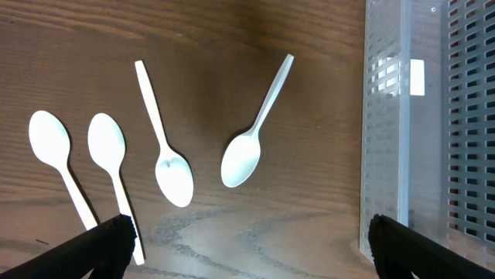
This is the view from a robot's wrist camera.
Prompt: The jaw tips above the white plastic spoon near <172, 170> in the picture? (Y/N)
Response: N.

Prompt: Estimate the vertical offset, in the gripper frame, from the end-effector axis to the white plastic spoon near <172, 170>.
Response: 8.0 cm down.

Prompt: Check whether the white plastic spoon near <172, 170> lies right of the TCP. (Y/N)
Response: N.

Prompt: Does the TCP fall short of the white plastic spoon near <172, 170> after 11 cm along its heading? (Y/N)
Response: Y.

